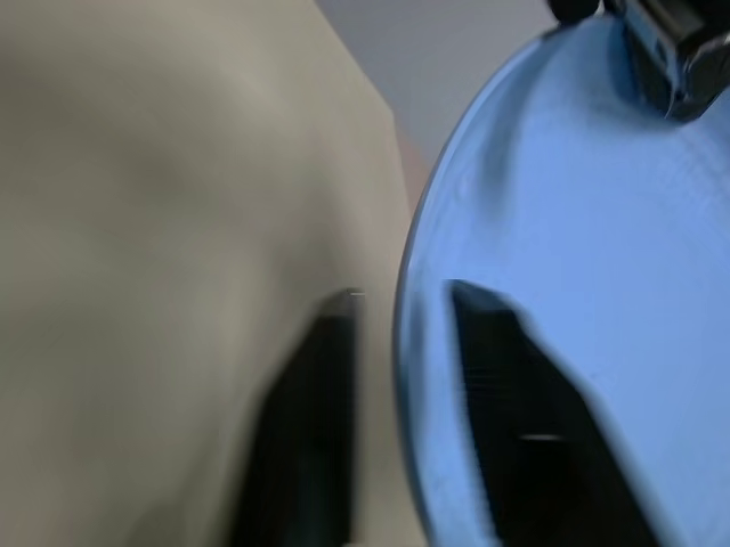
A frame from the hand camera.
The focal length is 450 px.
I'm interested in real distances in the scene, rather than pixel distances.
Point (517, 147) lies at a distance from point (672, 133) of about 7.1 centimetres.
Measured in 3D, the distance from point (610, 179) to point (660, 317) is 5.1 centimetres.
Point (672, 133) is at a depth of 15.4 centimetres.
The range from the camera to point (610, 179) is 14.6 centimetres.
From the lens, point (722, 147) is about 16.2 centimetres away.
